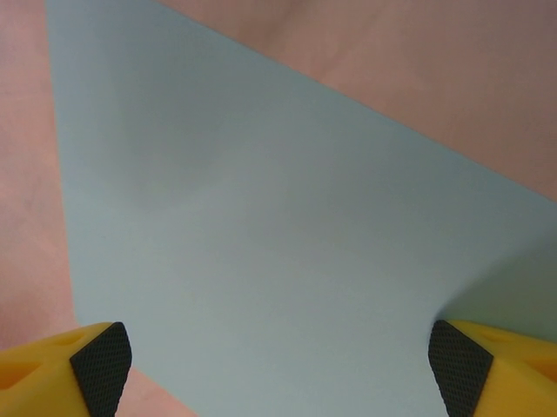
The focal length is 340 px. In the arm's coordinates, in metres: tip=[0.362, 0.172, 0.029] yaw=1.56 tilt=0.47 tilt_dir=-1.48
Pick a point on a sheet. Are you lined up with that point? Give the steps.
Sheet: at (288, 234)
Where the gripper would land: (307, 292)
Gap right in the picture ≈ -0.006 m
Gap up in the picture ≈ 0.020 m
Picture right, in the arm's axes = (cos(yaw), sin(yaw)) = (cos(1.56), sin(1.56)) = (0.011, 1.000)
Picture up, in the arm's axes = (-sin(yaw), cos(yaw)) = (-1.000, 0.011)
Move = gap right × picture right + gap up × picture up = -0.006 × (0.011, 1.000) + 0.020 × (-1.000, 0.011) = (-0.020, -0.006) m
Target = tip + move = (0.362, 0.172) + (-0.020, -0.006) = (0.342, 0.166) m
Length of the move = √((-0.020)² + (-0.006)²) = 0.021 m
Lined up (within 0.02 m)? 0.021 ≥ 0.02, so no
